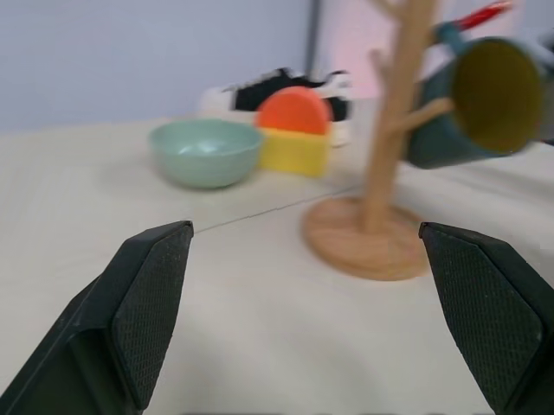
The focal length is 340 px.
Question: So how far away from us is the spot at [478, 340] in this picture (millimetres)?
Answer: Around 75 millimetres.

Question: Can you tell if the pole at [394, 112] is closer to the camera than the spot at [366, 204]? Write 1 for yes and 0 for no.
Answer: 1

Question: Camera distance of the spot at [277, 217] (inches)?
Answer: Around 14.5 inches.

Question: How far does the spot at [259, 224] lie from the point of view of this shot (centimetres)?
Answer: Around 35.4 centimetres.

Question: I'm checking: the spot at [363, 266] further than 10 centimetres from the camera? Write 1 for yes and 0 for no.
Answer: 1

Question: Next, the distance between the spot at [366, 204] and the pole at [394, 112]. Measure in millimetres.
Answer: Around 87 millimetres.

